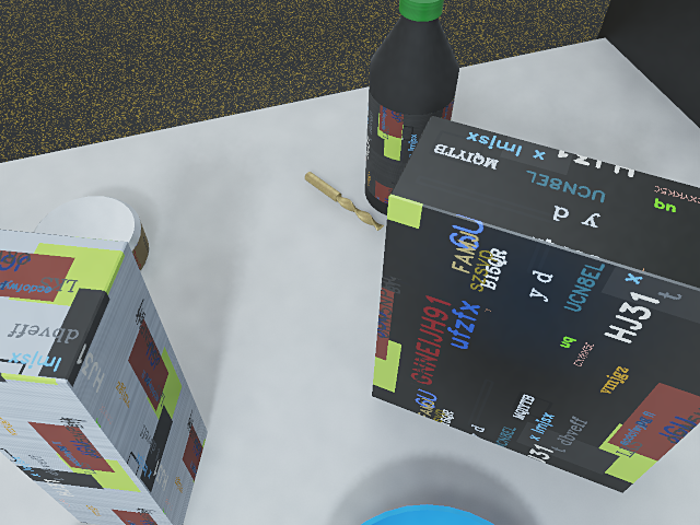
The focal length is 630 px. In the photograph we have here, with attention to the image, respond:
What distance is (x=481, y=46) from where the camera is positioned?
2153mm

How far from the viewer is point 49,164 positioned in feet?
1.929

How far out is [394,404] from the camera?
44.1 centimetres

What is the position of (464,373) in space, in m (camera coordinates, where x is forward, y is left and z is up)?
(0.373, -0.068, -0.066)

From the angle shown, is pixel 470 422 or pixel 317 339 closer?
pixel 470 422

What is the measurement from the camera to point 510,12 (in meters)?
2.287

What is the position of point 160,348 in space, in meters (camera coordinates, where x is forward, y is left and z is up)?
(0.320, 0.097, -0.044)

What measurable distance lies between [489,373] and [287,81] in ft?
5.914

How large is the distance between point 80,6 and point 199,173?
81.85 inches

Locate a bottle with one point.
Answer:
(406, 93)

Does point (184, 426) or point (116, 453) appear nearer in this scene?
point (116, 453)

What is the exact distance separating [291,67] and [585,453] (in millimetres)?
1877

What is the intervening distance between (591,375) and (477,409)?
0.093 metres

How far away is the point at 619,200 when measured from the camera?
11.16 inches

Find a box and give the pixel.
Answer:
[541, 302]

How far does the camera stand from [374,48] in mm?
2138

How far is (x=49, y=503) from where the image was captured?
39.8 centimetres

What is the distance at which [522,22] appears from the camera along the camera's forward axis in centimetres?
224.8

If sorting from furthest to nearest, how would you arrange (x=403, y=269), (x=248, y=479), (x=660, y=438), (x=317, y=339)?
1. (x=317, y=339)
2. (x=248, y=479)
3. (x=660, y=438)
4. (x=403, y=269)
